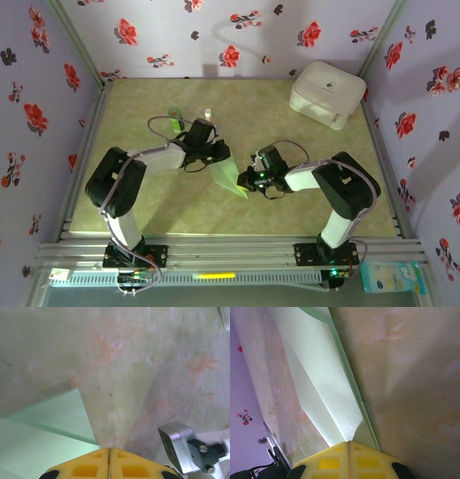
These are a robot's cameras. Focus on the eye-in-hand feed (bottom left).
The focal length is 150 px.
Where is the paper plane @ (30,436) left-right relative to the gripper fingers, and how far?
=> It's 59 mm left.
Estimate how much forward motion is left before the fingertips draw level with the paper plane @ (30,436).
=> Roughly 15 mm.
